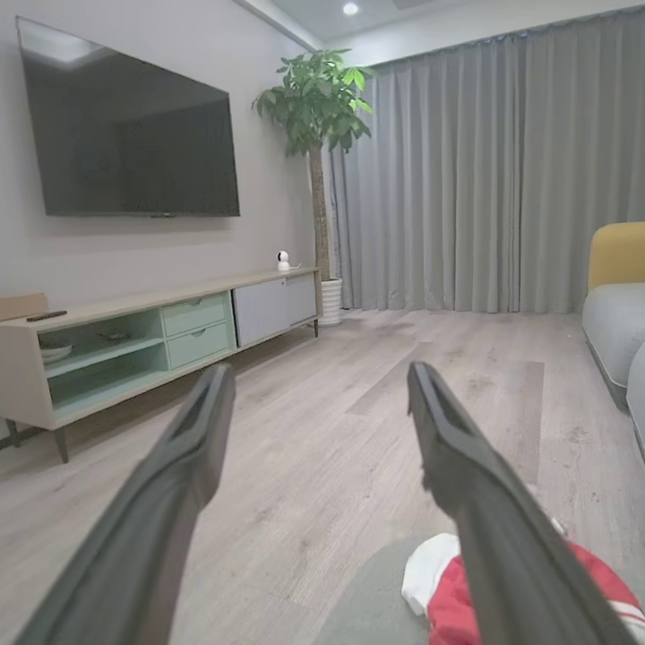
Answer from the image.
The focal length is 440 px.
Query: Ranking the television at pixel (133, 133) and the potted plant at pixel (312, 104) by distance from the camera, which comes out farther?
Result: the potted plant
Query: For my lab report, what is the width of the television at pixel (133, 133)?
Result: around 0.73 metres
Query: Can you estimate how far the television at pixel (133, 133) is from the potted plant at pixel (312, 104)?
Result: around 1.43 metres
